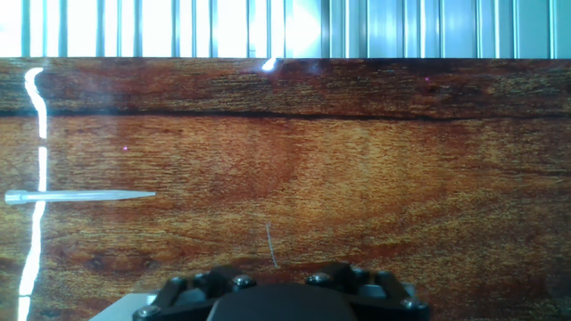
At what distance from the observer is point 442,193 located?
424mm

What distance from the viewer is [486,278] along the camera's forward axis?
16.61 inches

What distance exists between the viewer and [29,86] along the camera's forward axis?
428mm

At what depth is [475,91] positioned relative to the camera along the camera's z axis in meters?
0.426

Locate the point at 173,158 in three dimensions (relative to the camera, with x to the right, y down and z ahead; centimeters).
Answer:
(-12.1, 0.2, 42.7)

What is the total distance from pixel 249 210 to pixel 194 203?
2.28 inches

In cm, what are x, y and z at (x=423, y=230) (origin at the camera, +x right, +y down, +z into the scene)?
(14.1, 7.7, 42.3)

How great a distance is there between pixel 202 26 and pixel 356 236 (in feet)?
0.908

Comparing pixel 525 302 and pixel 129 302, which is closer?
pixel 129 302

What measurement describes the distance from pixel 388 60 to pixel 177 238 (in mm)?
291

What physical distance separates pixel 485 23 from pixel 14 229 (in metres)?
0.542

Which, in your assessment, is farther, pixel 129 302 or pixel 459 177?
pixel 459 177

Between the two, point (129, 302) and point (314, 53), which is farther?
point (314, 53)

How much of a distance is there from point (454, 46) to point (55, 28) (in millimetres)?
424

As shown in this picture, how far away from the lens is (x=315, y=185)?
1.396 feet

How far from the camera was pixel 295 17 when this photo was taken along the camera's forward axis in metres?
0.431

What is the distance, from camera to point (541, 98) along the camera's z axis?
0.426m

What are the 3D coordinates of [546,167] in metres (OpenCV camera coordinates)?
(0.270, 0.011, 0.424)

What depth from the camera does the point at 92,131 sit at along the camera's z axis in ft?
1.400

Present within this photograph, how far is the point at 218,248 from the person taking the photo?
0.425 metres

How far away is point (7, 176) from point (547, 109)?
1.878ft
